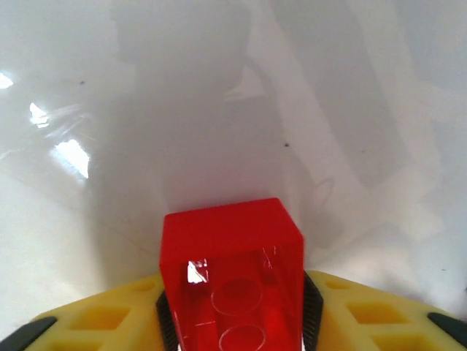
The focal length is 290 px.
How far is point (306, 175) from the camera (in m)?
0.082
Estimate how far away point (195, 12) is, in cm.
6.1
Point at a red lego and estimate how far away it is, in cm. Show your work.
Location: (230, 263)
Opposite edges: (162, 274), (302, 274)
Size in the image = 302 - 162 = 140 px
Physical size ≈ 3.3 cm
Distance from the camera = focal length · physical size / size in the image = 290 · 3.3 / 140 = 6.8 cm
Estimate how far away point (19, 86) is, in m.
0.061
